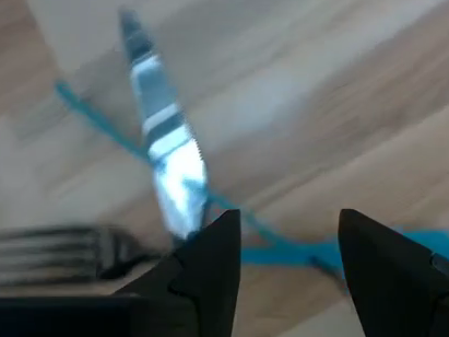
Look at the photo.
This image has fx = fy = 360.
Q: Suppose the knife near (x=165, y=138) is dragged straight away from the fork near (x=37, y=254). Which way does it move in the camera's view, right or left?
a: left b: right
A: b: right
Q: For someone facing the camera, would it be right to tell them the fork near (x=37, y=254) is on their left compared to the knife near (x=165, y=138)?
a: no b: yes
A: a: no
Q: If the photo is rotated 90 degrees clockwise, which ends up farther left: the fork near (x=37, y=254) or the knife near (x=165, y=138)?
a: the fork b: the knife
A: a: the fork
